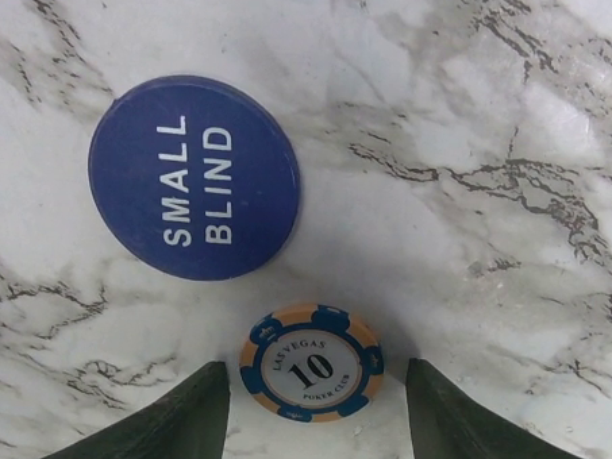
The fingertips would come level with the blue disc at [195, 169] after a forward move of 18 mm.
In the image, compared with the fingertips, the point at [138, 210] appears higher.
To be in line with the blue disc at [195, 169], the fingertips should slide 26 mm to the left.
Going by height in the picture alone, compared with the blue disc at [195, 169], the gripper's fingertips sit lower.
